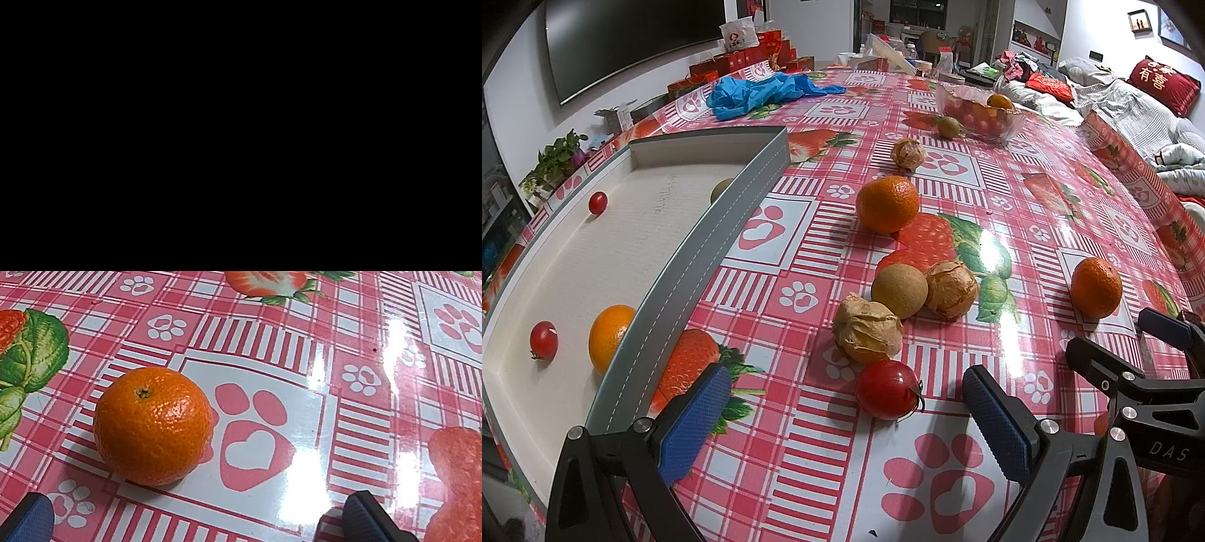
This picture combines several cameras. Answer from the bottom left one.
1. depth from camera for the large dimpled orange mandarin at [154, 433]
Reply in plain English.
9.7 cm, roughly.
2. Confirm or deny: the large dimpled orange mandarin at [154, 433] is wider than 6 cm. Reply YES or NO.
NO
